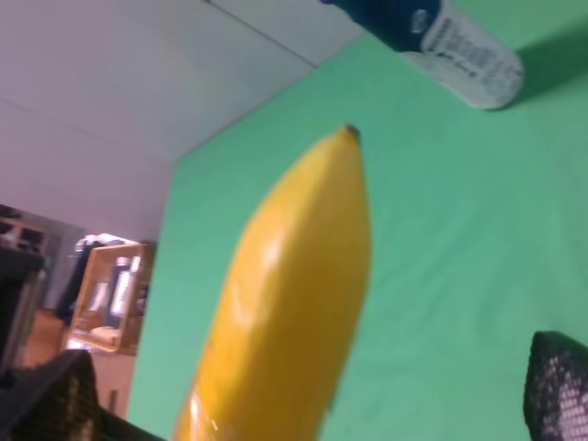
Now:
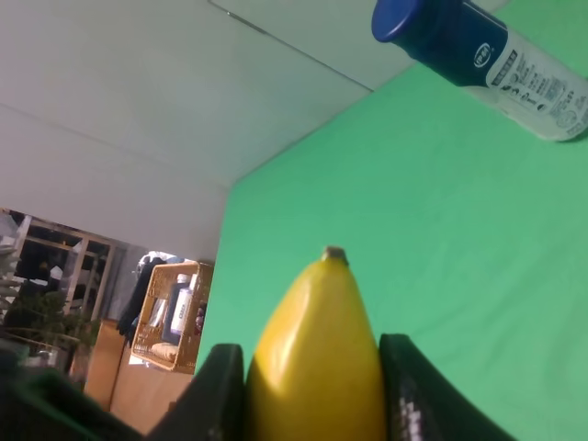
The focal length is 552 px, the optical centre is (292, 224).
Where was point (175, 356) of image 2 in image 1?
[116, 339]
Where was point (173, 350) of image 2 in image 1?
[114, 333]
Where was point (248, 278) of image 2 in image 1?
[192, 254]
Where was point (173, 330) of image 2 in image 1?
[114, 313]
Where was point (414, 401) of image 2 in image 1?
on the gripper
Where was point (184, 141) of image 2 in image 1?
[124, 114]
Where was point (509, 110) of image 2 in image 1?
[443, 77]
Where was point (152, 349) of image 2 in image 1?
[93, 333]
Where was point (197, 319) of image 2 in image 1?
[140, 301]
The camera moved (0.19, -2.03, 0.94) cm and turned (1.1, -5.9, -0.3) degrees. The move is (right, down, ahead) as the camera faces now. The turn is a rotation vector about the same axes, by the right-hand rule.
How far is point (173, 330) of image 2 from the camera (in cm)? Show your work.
Match in image 1: (114, 313)
Lens distortion: small
Without the rotation = (114, 313) rotated by (-1.1, 5.9, 0.3) degrees = (174, 321)
Shift in y = 321 - 330 = -9 px, too small to triangulate
Depth ~ 123.5 cm
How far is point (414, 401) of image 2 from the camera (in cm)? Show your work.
Match in image 1: it moves with the camera, so can't triangulate
Depth ~ 9.5 cm
